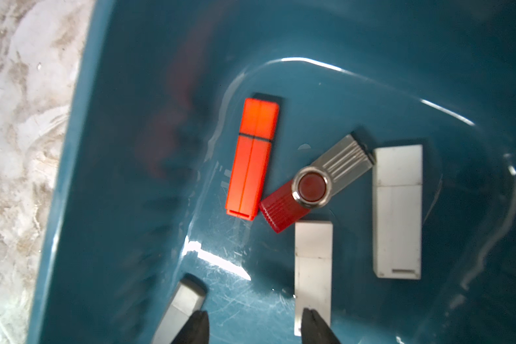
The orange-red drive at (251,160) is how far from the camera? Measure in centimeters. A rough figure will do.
11 cm
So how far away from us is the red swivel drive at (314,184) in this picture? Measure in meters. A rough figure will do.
0.10 m
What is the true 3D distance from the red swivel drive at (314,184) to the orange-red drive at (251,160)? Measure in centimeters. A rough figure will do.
3 cm
